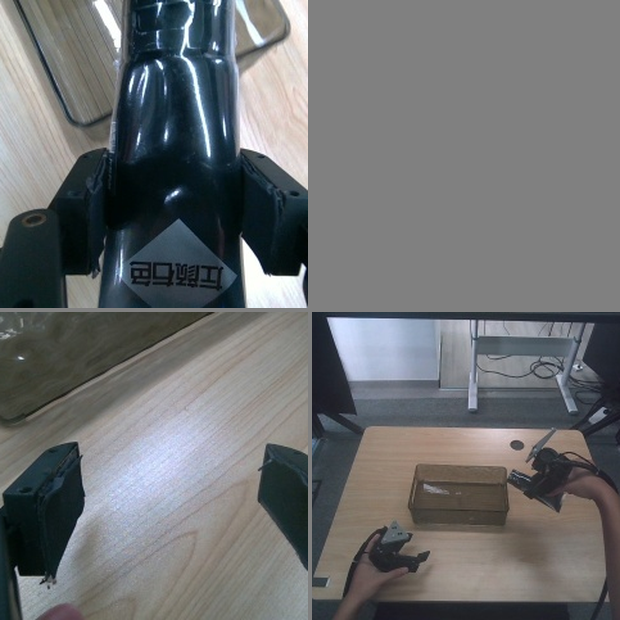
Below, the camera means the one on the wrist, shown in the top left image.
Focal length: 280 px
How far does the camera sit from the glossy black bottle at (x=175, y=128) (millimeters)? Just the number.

82

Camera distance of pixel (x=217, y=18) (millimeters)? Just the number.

86

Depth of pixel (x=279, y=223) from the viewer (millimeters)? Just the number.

72

